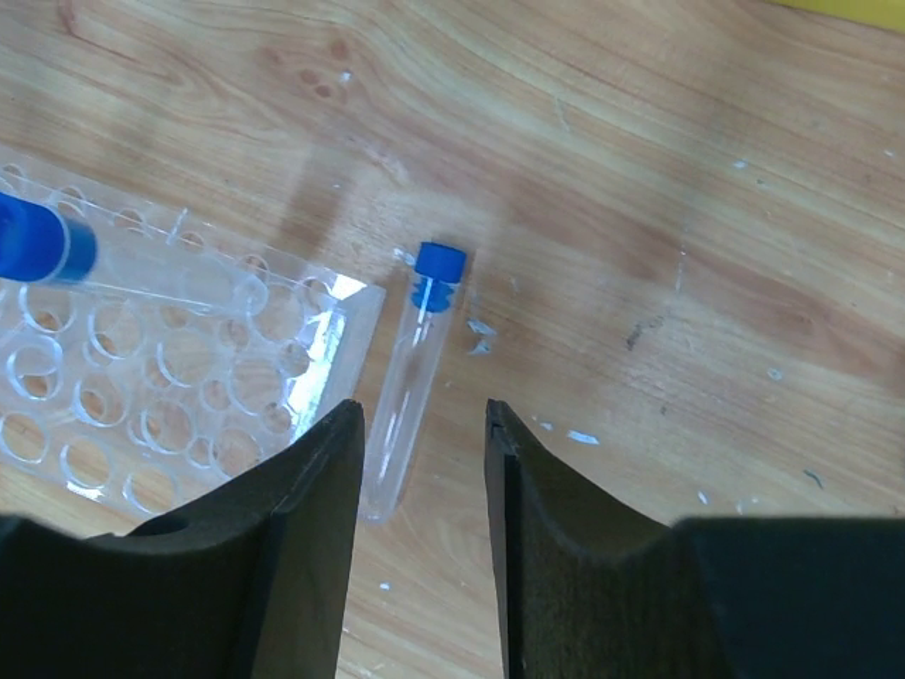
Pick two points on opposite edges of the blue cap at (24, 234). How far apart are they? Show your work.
Actual span: about 1.2 cm
Opposite edges: (16, 279), (30, 202)
Apparent span = sqrt((30 - 16)^2 + (279 - 202)^2) = 78 px
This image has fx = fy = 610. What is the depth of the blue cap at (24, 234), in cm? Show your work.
Depth = focal length * actual span / apparent span = 610 * 1.2 / 78 = 9.4 cm
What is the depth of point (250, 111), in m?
0.166
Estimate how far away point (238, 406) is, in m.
0.183
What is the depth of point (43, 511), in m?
0.200
